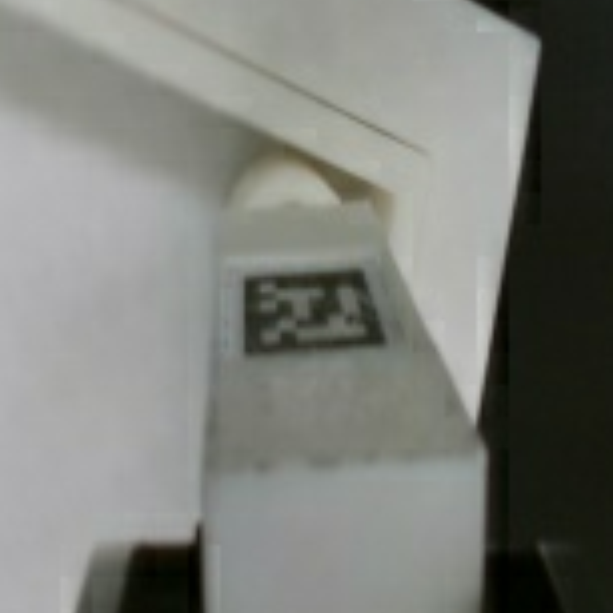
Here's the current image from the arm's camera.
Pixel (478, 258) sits 14.0 cm from the camera.
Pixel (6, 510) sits 15.7 cm from the camera.
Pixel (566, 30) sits 16.7 cm from the camera.
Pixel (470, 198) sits 13.8 cm from the camera.
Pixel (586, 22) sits 16.8 cm from the camera.
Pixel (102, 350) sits 15.5 cm from the camera.
